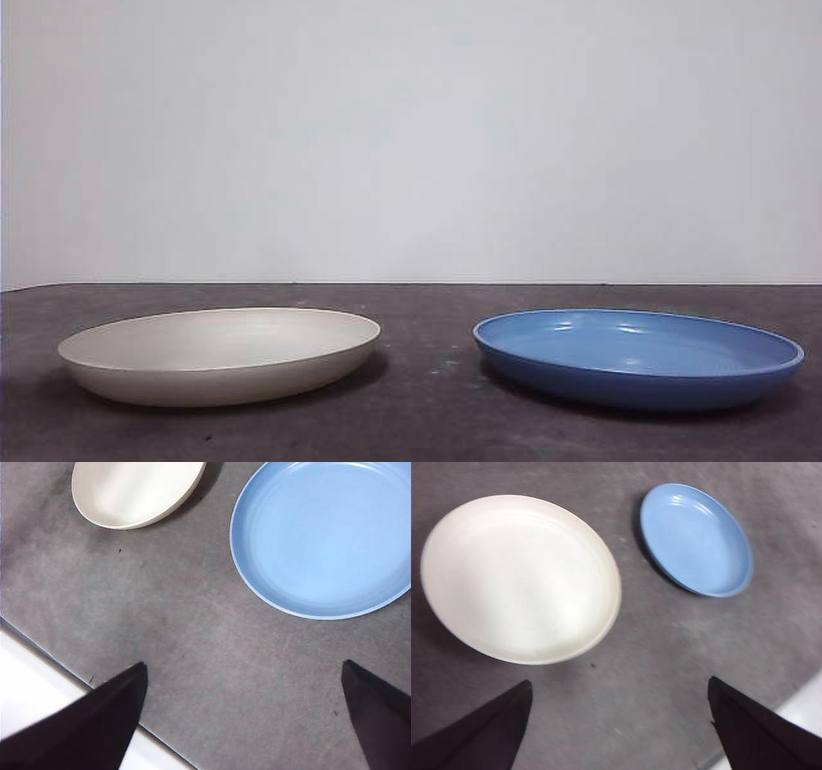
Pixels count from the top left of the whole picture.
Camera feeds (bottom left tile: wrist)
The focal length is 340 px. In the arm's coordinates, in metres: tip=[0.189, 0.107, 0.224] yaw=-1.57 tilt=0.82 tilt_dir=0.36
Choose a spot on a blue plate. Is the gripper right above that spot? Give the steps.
Blue plate: at (338, 525)
Spot straight below the gripper: (323, 706)
Error right in the picture ~ 0.030 m
Error up in the picture ~ 0.176 m
Picture right, in the arm's axes = (cos(yaw), sin(yaw)) = (cos(-1.57), sin(-1.57)) = (0.001, -1.000)
Picture up, in the arm's axes = (-sin(yaw), cos(yaw)) = (1.000, 0.001)
Move = error right * picture right + error up * picture up = 0.030 * (0.001, -1.000) + 0.176 * (1.000, 0.001) = (0.176, -0.030) m
Target = tip + move = (0.189, 0.107) + (0.176, -0.030) = (0.365, 0.077) m
Distance to move = sqrt(0.176**2 + (-0.030)**2) = 0.179 m
Lined up (within 0.02 m)? 0.179 >= 0.02, so no
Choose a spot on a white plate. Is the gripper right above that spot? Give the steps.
White plate: at (141, 469)
Spot straight below the gripper: (323, 706)
Error right in the picture ~ -0.213 m
Error up in the picture ~ 0.301 m
Picture right, in the arm's axes = (cos(yaw), sin(yaw)) = (cos(-1.57), sin(-1.57)) = (0.001, -1.000)
Picture up, in the arm's axes = (-sin(yaw), cos(yaw)) = (1.000, 0.001)
Move = error right * picture right + error up * picture up = -0.213 * (0.001, -1.000) + 0.301 * (1.000, 0.001) = (0.301, 0.213) m
Target = tip + move = (0.189, 0.107) + (0.301, 0.213) = (0.490, 0.320) m
Distance to move = sqrt(0.301**2 + 0.213**2) = 0.369 m
Lined up (within 0.02 m)? 0.369 >= 0.02, so no
